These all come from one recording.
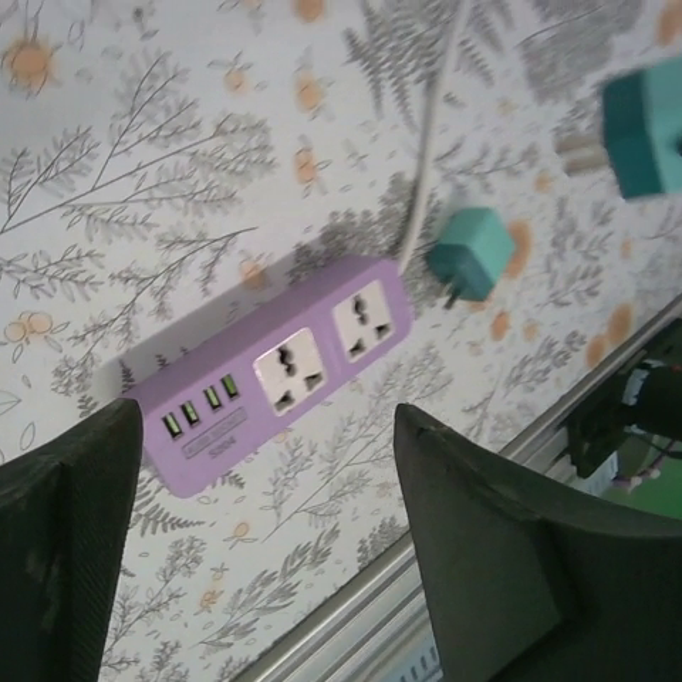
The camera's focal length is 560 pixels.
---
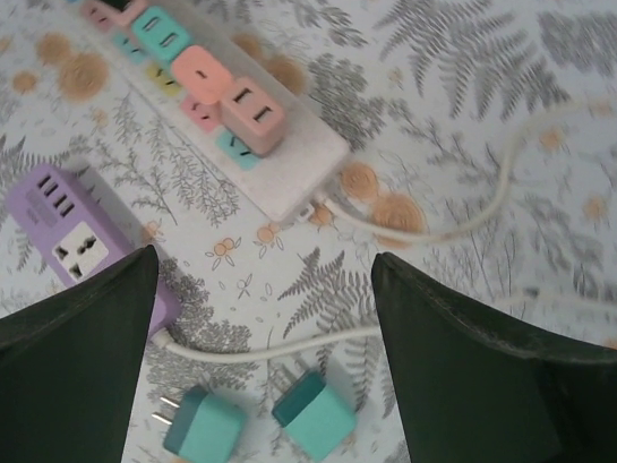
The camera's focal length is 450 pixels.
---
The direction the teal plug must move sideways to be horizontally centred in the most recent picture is right.
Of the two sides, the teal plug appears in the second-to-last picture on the right.
